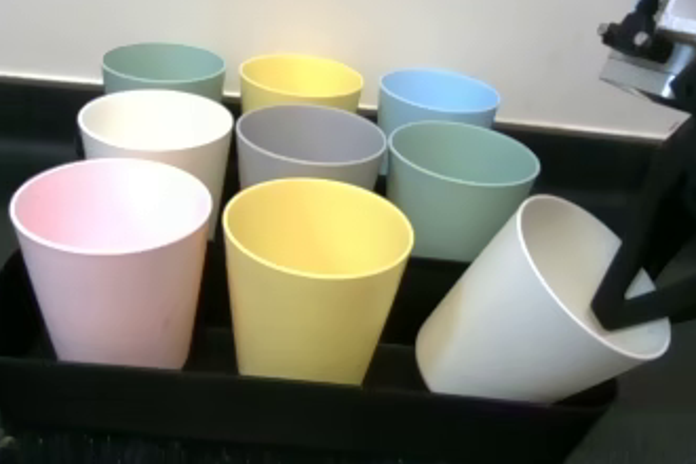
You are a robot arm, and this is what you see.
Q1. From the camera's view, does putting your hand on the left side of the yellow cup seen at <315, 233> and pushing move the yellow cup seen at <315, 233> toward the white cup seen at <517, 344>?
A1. Yes

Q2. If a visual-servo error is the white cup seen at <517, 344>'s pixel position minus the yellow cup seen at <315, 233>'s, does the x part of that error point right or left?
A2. Right

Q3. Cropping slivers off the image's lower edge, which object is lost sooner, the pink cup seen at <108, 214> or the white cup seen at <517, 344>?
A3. The white cup

